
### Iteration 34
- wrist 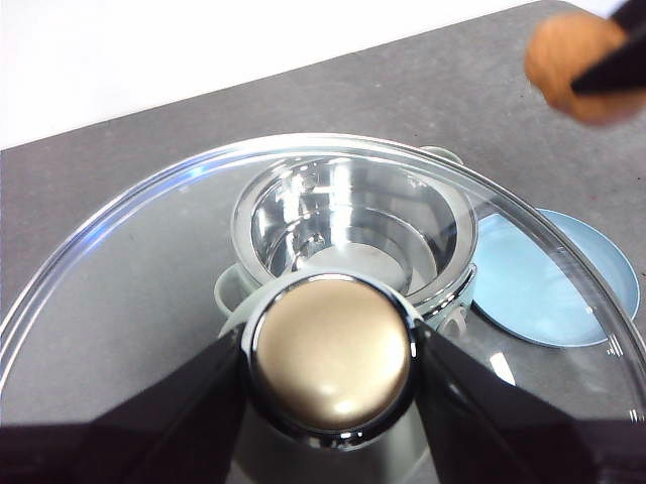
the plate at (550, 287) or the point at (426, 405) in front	the point at (426, 405)

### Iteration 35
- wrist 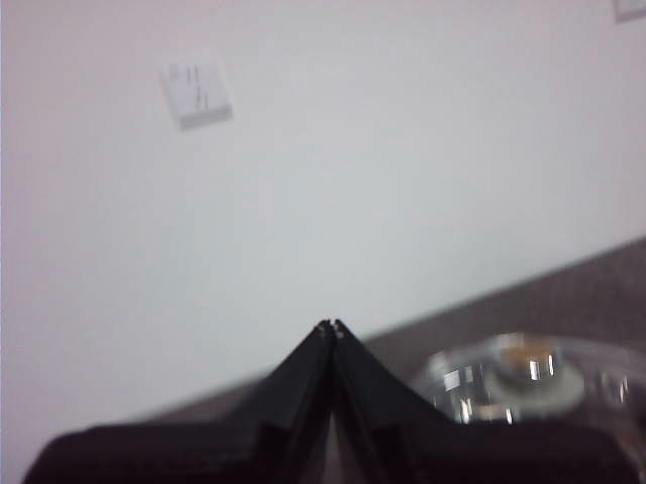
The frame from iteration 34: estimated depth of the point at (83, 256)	18.1 cm
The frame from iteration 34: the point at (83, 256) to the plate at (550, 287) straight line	50.7 cm
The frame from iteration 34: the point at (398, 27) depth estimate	94.7 cm
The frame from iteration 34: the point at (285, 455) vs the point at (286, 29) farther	the point at (286, 29)
